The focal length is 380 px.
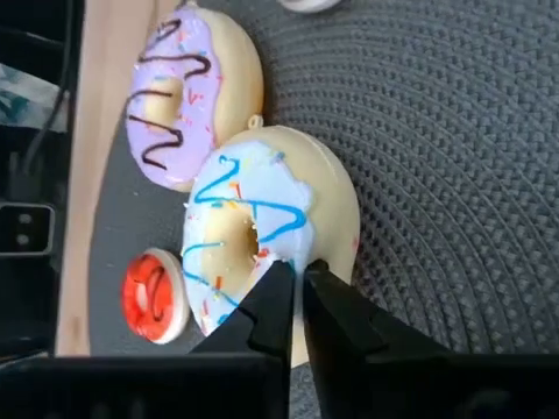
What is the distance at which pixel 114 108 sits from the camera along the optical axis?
10.66 inches

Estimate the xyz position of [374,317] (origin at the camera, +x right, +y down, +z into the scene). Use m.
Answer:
(0.018, 0.020, 0.072)

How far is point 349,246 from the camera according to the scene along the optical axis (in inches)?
4.62

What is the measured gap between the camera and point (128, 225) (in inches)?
9.62

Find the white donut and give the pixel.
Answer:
[269, 227]

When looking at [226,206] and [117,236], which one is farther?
[117,236]

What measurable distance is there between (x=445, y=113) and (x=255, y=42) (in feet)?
0.312

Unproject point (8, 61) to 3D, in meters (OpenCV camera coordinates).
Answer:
(-1.161, -0.636, 1.578)

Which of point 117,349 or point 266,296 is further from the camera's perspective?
point 117,349

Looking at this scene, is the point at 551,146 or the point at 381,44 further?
the point at 381,44

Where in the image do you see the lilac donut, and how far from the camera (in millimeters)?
(190,99), 154 millimeters

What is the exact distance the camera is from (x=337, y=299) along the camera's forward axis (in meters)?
0.079

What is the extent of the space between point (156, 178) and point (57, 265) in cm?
22.7

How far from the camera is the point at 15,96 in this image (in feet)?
5.381

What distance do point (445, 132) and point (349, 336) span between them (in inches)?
3.07

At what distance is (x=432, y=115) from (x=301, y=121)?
2.07 inches

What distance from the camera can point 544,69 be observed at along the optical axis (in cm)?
10.0

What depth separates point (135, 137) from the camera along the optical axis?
0.178 metres

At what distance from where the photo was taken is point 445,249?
0.115m
